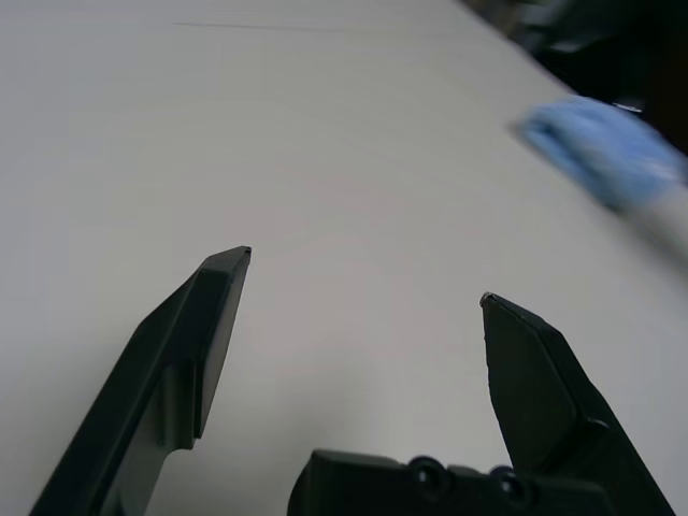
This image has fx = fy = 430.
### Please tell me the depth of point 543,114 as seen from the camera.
403 millimeters, roughly.

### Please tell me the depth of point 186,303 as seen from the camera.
88 millimeters, roughly.

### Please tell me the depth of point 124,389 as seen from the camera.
69 millimeters, roughly.

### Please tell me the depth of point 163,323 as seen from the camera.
83 millimeters, roughly.

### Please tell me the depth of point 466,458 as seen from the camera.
190 millimeters, roughly.

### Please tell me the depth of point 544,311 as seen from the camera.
256 millimeters, roughly.

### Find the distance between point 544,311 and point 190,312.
Roughly 229 millimeters in a straight line.

